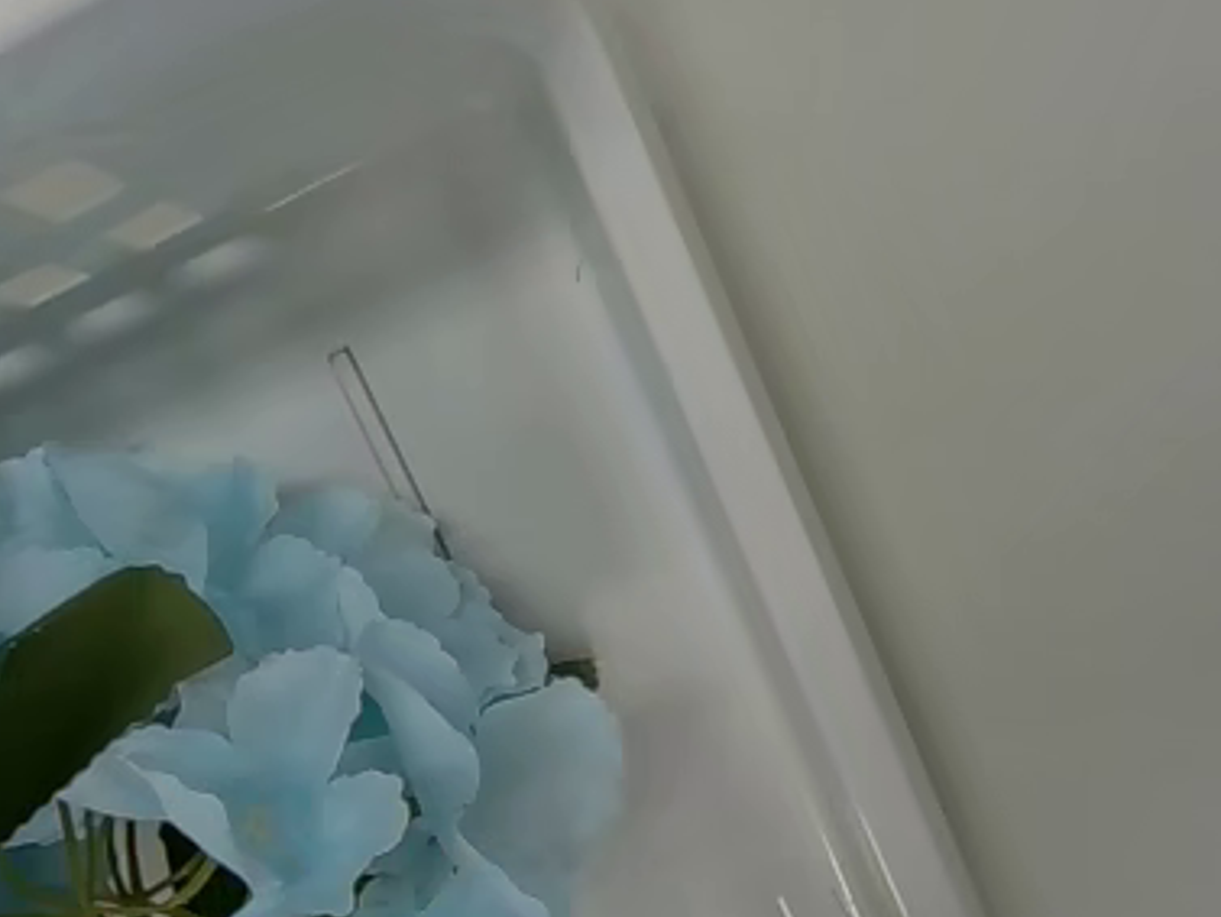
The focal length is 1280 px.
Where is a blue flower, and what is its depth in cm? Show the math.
Position in the image: (276, 798)
Edge pixels: (211, 730), (313, 914)
Apparent size = √((313 - 211)² + (914 - 730)²) = 210 px
Real size ≈ 3.0 cm
Depth = focal length × real size / apparent size = 1280 × 3.0 / 210 = 18.3 cm
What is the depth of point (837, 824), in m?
0.278
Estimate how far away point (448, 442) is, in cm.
26.4
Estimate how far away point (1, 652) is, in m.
0.176
